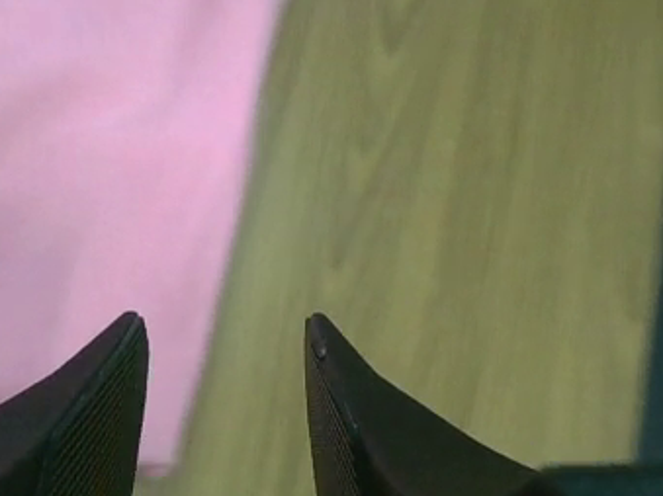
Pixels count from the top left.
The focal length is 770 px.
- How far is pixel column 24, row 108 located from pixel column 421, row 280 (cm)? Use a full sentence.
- The segment joining pixel column 24, row 108 and pixel column 421, row 280 has a length of 16.1 cm.
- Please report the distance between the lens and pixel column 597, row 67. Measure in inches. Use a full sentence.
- The z-distance from the camera to pixel column 597, row 67 is 15.7 in.
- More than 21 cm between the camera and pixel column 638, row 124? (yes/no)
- yes
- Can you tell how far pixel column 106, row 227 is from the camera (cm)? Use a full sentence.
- Pixel column 106, row 227 has a depth from the camera of 22.6 cm.
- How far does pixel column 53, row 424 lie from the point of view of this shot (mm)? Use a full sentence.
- From the viewpoint of this photo, pixel column 53, row 424 is 88 mm away.
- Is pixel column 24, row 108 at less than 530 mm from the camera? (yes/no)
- yes
